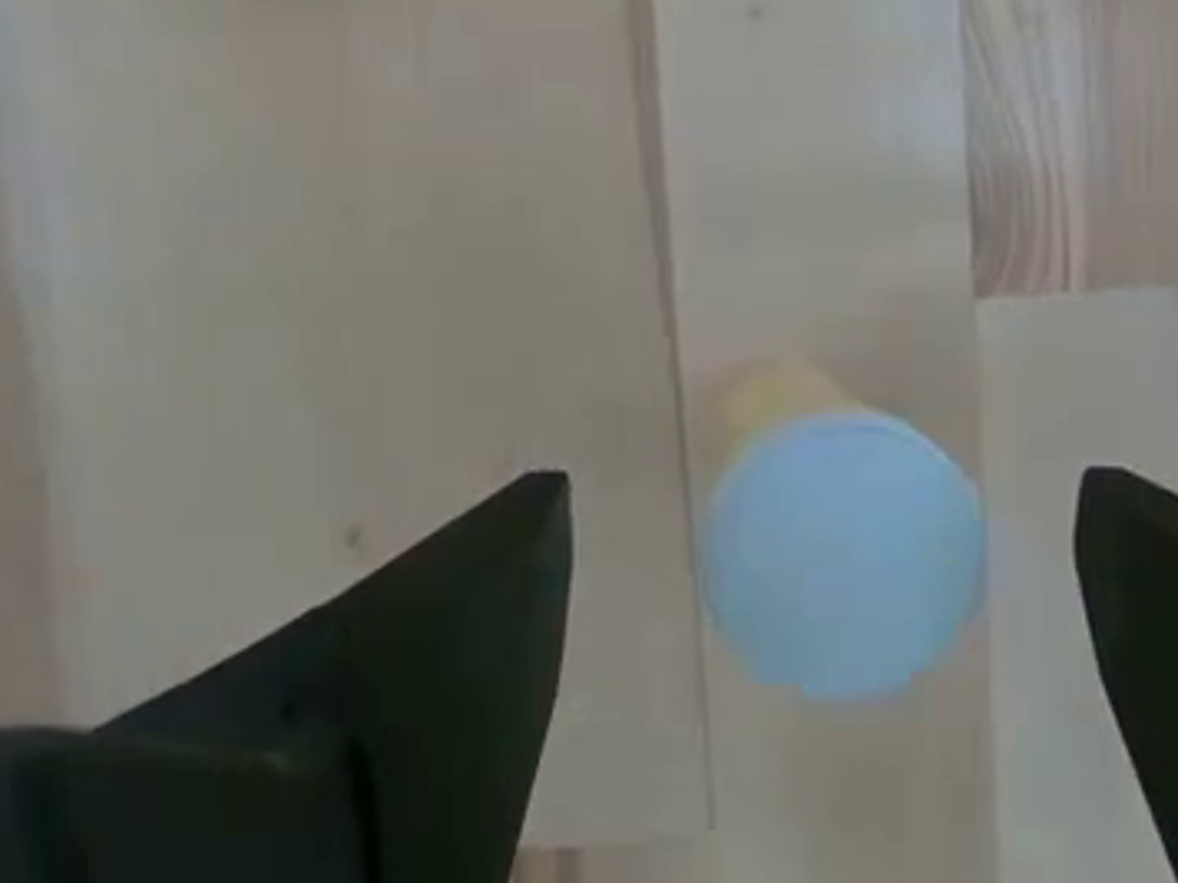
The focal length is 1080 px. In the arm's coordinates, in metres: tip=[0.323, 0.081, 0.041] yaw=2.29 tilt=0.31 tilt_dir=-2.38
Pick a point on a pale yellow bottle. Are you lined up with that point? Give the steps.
Pale yellow bottle: pixel (838, 544)
Going straight down, the gripper lands at: (806, 503)
Error right in the image ~ 0.001 m
Error up in the image ~ 0.000 m
Image right, in the arm's axes = (cos(yaw), sin(yaw)) = (cos(2.29), sin(2.29)) = (-0.659, 0.752)
Image up, in the arm's axes = (-sin(yaw), cos(yaw)) = (-0.752, -0.659)
Move = error right * image right + error up * image up = 0.001 * (-0.659, 0.752) + 0.000 * (-0.752, -0.659) = (-0.001, 0.001) m
Target = tip + move = (0.323, 0.081) + (-0.001, 0.001) = (0.322, 0.082) m
Distance to move = sqrt((-0.001)**2 + 0.001**2) = 0.001 m
Lined up (within 0.02 m)? 0.001 < 0.02, so yes
